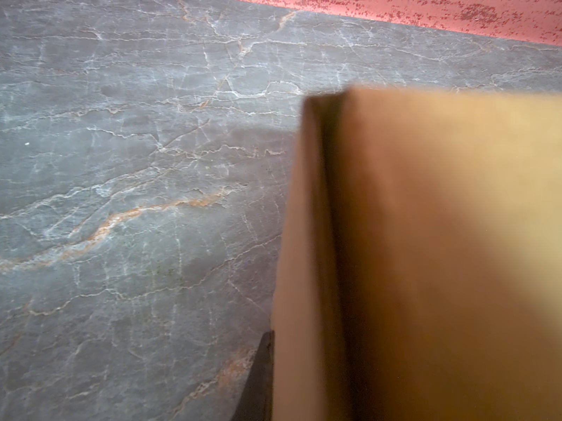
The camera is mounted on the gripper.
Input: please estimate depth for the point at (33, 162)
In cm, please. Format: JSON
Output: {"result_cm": 16.5}
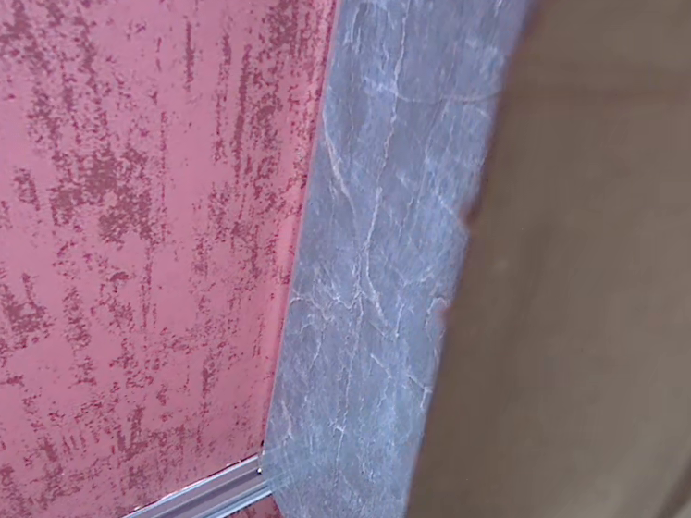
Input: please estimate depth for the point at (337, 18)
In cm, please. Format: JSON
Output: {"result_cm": 33.5}
